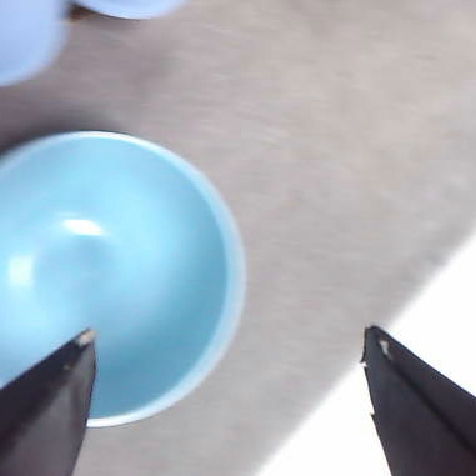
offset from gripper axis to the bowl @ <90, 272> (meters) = left 0.07, down 0.06
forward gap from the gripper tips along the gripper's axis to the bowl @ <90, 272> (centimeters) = 15
